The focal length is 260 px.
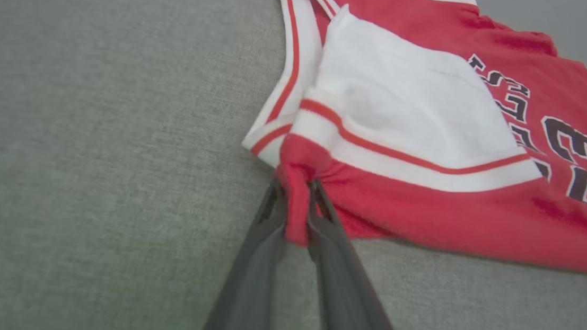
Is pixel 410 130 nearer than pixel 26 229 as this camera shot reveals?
No

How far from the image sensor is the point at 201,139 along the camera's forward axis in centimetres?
12.6

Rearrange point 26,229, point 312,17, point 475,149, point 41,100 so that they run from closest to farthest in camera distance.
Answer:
point 26,229 < point 41,100 < point 475,149 < point 312,17

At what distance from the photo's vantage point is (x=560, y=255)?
0.451 feet

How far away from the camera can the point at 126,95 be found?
0.127 meters

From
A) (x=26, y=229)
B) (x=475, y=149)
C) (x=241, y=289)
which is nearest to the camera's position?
(x=241, y=289)

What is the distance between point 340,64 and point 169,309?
0.138 metres

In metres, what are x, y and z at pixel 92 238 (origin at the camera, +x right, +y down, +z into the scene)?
(-0.077, 0.028, 0.101)

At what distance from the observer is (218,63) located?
0.483ft

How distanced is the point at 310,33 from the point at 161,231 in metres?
0.142

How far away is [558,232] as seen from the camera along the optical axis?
0.464 feet

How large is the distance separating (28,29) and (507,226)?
0.896 feet

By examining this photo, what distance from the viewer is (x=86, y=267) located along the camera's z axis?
97 mm

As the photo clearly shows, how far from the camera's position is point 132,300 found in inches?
3.76

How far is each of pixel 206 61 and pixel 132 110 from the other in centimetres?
4.8

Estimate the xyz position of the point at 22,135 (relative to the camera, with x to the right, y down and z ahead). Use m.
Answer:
(-0.116, -0.013, 0.110)

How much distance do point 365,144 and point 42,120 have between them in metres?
0.146

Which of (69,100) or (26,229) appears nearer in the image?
(26,229)

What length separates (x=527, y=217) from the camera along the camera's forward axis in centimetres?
14.1

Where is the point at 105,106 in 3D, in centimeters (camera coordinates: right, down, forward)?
(-8.8, -2.7, 12.3)

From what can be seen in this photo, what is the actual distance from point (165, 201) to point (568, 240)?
0.725 ft

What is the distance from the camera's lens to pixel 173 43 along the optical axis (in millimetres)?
147

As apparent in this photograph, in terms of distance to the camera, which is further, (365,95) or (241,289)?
(365,95)
